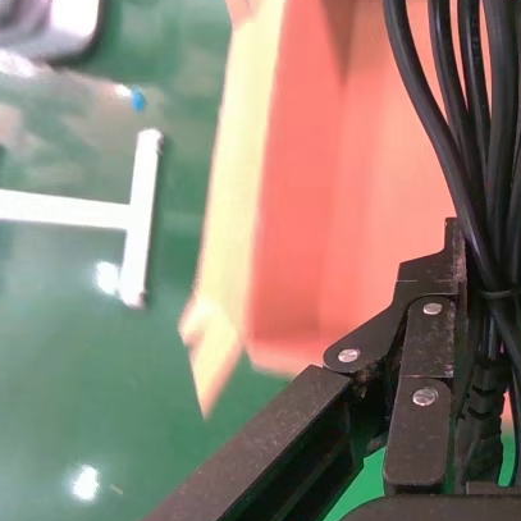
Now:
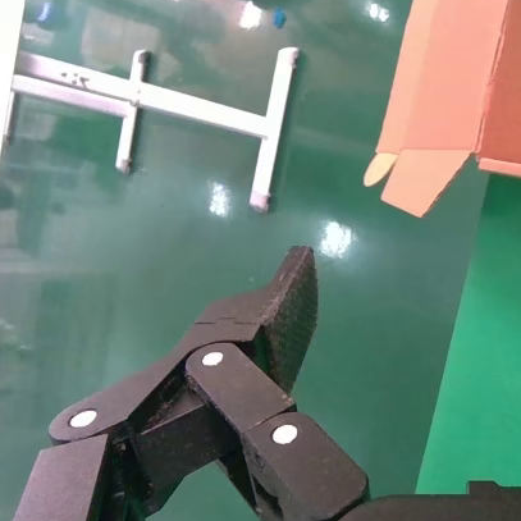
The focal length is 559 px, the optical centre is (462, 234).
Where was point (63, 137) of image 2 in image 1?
out of view
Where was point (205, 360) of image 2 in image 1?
on the gripper
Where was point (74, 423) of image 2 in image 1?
on the gripper
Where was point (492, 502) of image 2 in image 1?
on the gripper
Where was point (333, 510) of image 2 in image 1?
on the gripper
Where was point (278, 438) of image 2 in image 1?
on the gripper
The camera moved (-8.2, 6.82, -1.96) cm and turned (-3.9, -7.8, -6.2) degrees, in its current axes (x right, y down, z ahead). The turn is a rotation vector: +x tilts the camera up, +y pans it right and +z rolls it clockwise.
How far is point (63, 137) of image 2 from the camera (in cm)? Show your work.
Match in image 1: out of view, so can't triangulate
Depth by eye: about 210.6 cm
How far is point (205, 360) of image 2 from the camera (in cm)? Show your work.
Match in image 1: it moves with the camera, so can't triangulate
Depth by eye: about 10.3 cm
